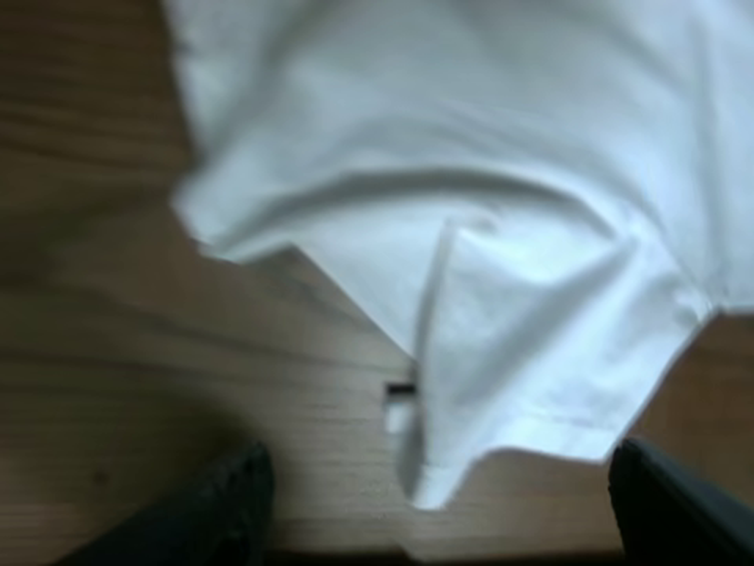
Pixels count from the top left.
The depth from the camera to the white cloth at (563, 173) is 0.203 m.
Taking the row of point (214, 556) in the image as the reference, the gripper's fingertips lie above it.
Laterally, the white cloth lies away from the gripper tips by 0.048 m to the right.
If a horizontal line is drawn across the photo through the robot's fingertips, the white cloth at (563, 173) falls above it.
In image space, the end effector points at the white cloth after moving up.
